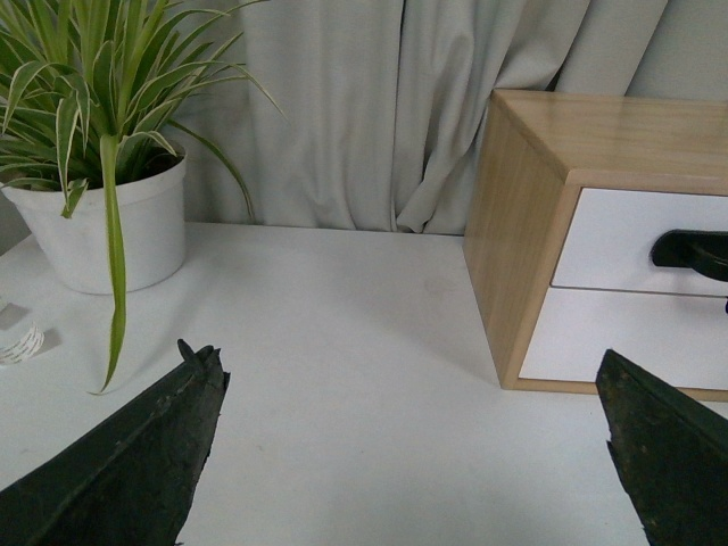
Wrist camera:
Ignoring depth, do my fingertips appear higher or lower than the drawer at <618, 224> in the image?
Lower.
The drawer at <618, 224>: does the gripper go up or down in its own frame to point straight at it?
Down.
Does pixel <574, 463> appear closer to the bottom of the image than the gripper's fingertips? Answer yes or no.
Yes.
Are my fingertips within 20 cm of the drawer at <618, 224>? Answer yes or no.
No.
